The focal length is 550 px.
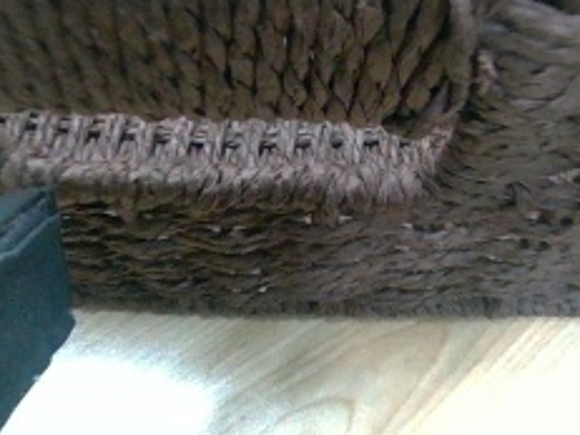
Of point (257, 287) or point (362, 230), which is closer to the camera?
point (362, 230)

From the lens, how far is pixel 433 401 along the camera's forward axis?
0.512ft

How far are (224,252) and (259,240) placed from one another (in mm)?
11

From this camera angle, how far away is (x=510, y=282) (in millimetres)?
148

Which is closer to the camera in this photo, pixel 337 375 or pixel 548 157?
pixel 548 157

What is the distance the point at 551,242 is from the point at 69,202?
110mm

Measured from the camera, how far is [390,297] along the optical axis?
15.7cm

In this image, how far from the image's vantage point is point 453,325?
16.6cm

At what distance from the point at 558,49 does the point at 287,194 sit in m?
0.06

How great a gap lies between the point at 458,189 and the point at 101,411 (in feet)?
0.38

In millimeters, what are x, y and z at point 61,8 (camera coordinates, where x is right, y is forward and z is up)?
(-34, 80, 31)

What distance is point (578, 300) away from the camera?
0.15 metres

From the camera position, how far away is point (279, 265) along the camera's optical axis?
0.14 meters

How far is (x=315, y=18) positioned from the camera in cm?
8.1

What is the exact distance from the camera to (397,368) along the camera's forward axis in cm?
16.0

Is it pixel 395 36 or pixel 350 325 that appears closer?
pixel 395 36

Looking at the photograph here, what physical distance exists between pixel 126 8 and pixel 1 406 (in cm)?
5.8

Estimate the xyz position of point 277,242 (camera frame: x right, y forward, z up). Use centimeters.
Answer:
(-0.3, 13.7, -0.6)

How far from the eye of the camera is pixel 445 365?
160 millimetres

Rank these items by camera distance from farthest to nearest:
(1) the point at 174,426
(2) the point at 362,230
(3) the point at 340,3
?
1. (1) the point at 174,426
2. (2) the point at 362,230
3. (3) the point at 340,3

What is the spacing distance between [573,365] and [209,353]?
108mm

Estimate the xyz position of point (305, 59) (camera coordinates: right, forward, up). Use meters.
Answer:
(0.002, 0.086, 0.025)

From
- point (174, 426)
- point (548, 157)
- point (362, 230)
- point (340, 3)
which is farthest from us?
point (174, 426)
